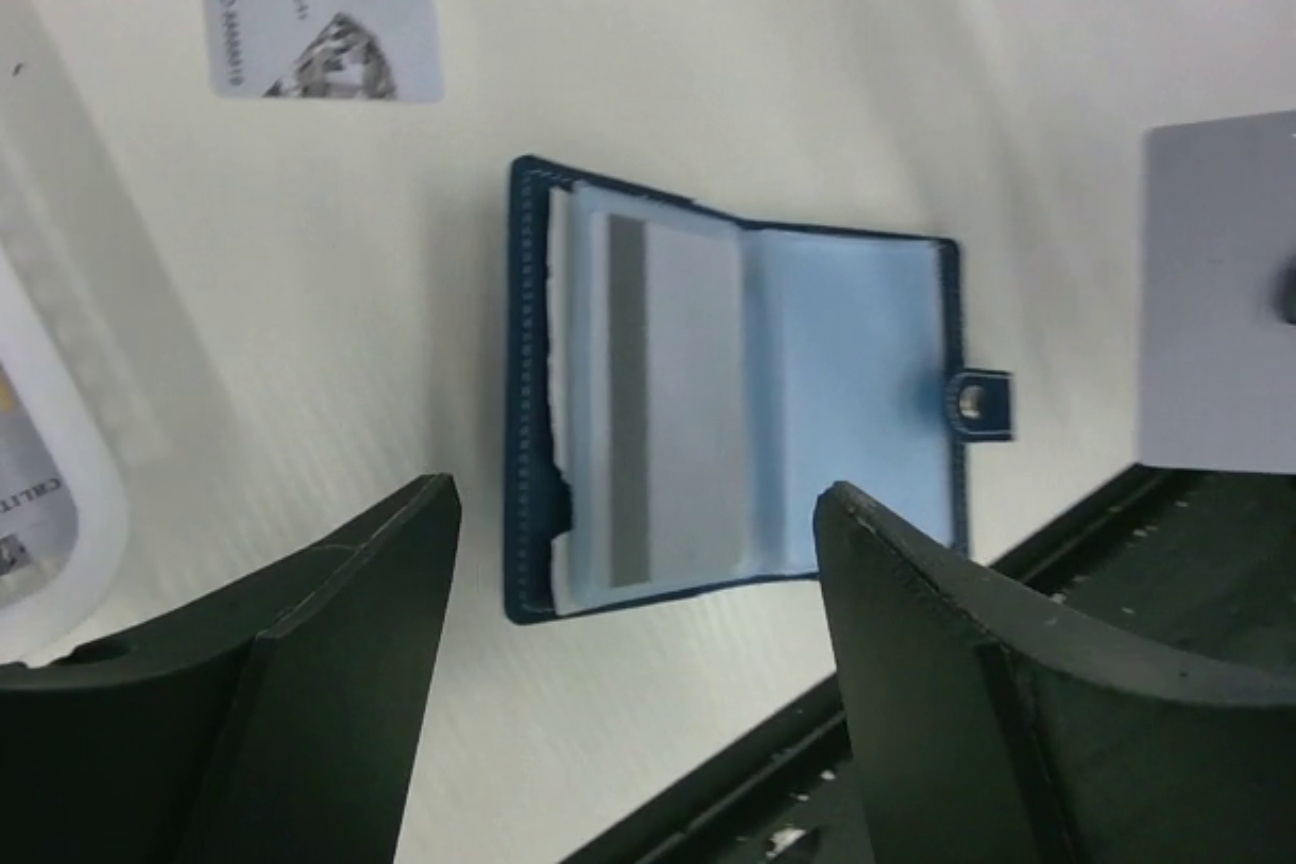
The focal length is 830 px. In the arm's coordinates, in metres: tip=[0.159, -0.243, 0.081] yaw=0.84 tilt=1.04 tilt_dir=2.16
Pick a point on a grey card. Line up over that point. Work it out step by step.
Grey card: pixel (1218, 337)
Going straight down, the gripper lands at: (570, 503)
Offset right in the image ~ 0.144 m
Offset up in the image ~ 0.037 m
Image right, in the arm's axes = (cos(yaw), sin(yaw)) = (cos(0.84), sin(0.84)) = (0.667, 0.745)
Image up, in the arm's axes = (-sin(yaw), cos(yaw)) = (-0.745, 0.667)
Move = offset right * image right + offset up * image up = 0.144 * (0.667, 0.745) + 0.037 * (-0.745, 0.667) = (0.068, 0.132) m
Goal = tip + move = (0.159, -0.243) + (0.068, 0.132) = (0.227, -0.111) m
Length of the move = sqrt(0.068**2 + 0.132**2) = 0.148 m
Already lined up (within 0.02 m)? 0.148 >= 0.02, so no
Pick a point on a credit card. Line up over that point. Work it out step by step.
Credit card: pixel (320, 1)
Going straight down, the gripper lands at: (570, 503)
Offset right in the image ~ -0.056 m
Offset up in the image ~ 0.122 m
Image right, in the arm's axes = (cos(yaw), sin(yaw)) = (cos(0.84), sin(0.84)) = (0.667, 0.745)
Image up, in the arm's axes = (-sin(yaw), cos(yaw)) = (-0.745, 0.667)
Move = offset right * image right + offset up * image up = -0.056 * (0.667, 0.745) + 0.122 * (-0.745, 0.667) = (-0.128, 0.040) m
Goal = tip + move = (0.159, -0.243) + (-0.128, 0.040) = (0.031, -0.203) m
Length of the move = sqrt((-0.128)**2 + 0.040**2) = 0.134 m
Already lined up (within 0.02 m)? 0.134 >= 0.02, so no
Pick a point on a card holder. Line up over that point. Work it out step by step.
Card holder: pixel (711, 364)
Going straight down, the gripper lands at: (570, 503)
Offset right in the image ~ 0.042 m
Offset up in the image ~ 0.035 m
Image right, in the arm's axes = (cos(yaw), sin(yaw)) = (cos(0.84), sin(0.84)) = (0.667, 0.745)
Image up, in the arm's axes = (-sin(yaw), cos(yaw)) = (-0.745, 0.667)
Move = offset right * image right + offset up * image up = 0.042 * (0.667, 0.745) + 0.035 * (-0.745, 0.667) = (0.002, 0.055) m
Goal = tip + move = (0.159, -0.243) + (0.002, 0.055) = (0.161, -0.188) m
Length of the move = sqrt(0.002**2 + 0.055**2) = 0.055 m
Already lined up (within 0.02 m)? 0.055 >= 0.02, so no
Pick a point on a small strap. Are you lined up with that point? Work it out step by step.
Small strap: pixel (977, 394)
Going straight down, the gripper lands at: (570, 503)
Offset right in the image ~ 0.127 m
Offset up in the image ~ 0.031 m
Image right, in the arm's axes = (cos(yaw), sin(yaw)) = (cos(0.84), sin(0.84)) = (0.667, 0.745)
Image up, in the arm's axes = (-sin(yaw), cos(yaw)) = (-0.745, 0.667)
Move = offset right * image right + offset up * image up = 0.127 * (0.667, 0.745) + 0.031 * (-0.745, 0.667) = (0.062, 0.115) m
Goal = tip + move = (0.159, -0.243) + (0.062, 0.115) = (0.221, -0.128) m
Length of the move = sqrt(0.062**2 + 0.115**2) = 0.131 m
Lined up (within 0.02 m)? 0.131 >= 0.02, so no
